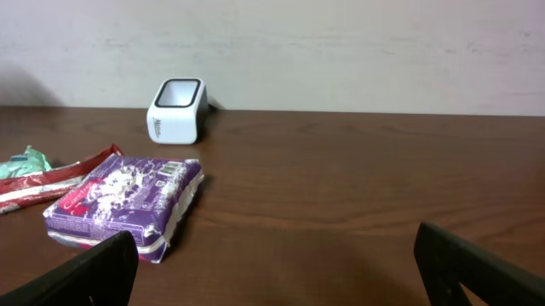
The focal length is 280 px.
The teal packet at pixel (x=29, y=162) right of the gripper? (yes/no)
No.

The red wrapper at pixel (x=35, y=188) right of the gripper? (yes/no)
No.

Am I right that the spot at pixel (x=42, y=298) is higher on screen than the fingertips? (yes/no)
No.

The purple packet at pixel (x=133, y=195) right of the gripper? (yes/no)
No.

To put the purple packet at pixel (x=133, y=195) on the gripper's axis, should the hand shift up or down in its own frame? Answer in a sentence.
In the gripper's frame, pointing straight at the purple packet at pixel (x=133, y=195) requires the gripper to move down.

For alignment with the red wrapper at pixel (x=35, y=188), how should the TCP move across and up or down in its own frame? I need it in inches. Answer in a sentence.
The alignment correction needed for the red wrapper at pixel (x=35, y=188) in the tool frame is 12.0 inches to the left and 4.7 inches down.

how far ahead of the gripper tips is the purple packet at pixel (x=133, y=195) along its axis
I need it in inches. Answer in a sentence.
The forward distance from the fingertips along the gripper's pointing direction to the purple packet at pixel (x=133, y=195) is 6.6 inches.

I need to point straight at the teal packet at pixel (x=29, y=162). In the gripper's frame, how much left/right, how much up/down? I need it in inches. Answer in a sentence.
Aligning the claw with the teal packet at pixel (x=29, y=162) in the gripper's frame takes 13.1 inches to the left and 3.9 inches down.

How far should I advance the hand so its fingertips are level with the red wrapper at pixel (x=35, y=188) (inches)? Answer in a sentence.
Moving straight along its axis, the tool tip reaches the level of the red wrapper at pixel (x=35, y=188) after 9.0 inches.

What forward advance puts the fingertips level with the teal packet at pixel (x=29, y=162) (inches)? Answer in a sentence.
The teal packet at pixel (x=29, y=162) lies ahead of the gripper tips, along the gripper axis, by 10.3 inches.

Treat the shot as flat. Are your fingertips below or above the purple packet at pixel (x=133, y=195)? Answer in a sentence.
The fingertips appear below the purple packet at pixel (x=133, y=195) in the shot.

